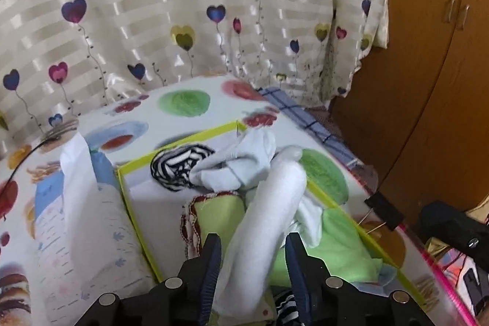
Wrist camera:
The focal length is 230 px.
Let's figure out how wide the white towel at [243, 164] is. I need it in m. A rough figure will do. around 0.04 metres
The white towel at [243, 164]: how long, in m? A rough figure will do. around 0.07 metres
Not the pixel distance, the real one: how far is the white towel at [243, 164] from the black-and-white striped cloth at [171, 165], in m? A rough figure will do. around 0.08 metres
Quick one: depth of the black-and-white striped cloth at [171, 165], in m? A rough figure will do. around 0.21 metres
